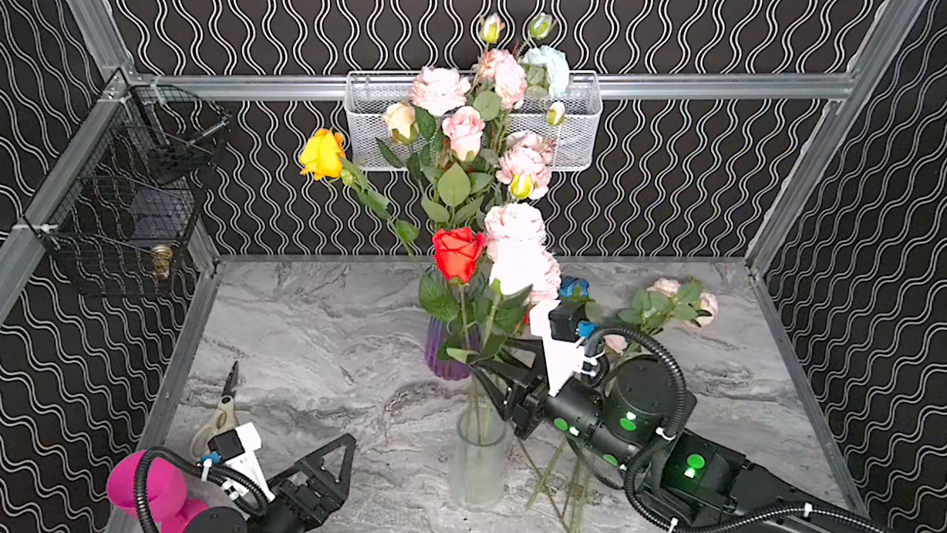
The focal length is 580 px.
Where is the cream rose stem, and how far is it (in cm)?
(400, 119), 81.0 cm
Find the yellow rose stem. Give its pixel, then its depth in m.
(321, 150), 0.777 m
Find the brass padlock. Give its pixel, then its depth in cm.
(161, 253), 83.0 cm
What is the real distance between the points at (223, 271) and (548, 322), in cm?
89.4
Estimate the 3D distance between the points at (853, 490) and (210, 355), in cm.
114.4
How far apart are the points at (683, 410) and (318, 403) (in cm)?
67.7
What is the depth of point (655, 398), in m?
0.494
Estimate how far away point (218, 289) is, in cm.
117.6
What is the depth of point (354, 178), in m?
0.793
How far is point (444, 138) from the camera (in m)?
0.745
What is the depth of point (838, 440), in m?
1.005
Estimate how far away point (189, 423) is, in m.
0.985
